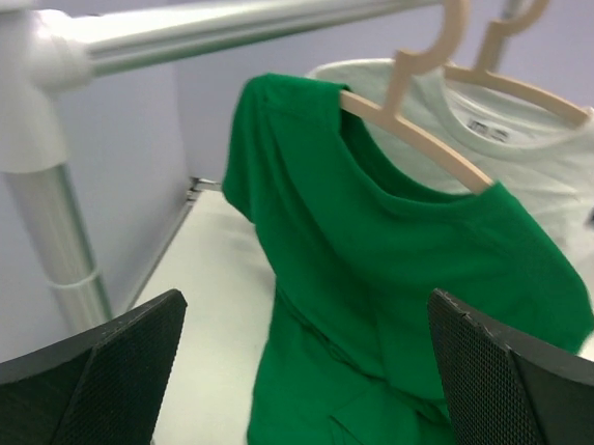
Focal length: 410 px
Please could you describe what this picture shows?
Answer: A green garment hangs on a light-coloured hanger from a pale rack, with a white garment behind it and two dark gripper fingers in the foreground.
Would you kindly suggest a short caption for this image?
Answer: Clothes hanging on a rack
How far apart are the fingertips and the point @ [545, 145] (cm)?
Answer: 43.3 centimeters
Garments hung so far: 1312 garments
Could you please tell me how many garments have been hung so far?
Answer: So far, 1312 garments have been hung.
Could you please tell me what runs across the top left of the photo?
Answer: It is a pale, round bar that forms part of a rack.
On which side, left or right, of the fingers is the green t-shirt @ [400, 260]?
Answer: Right
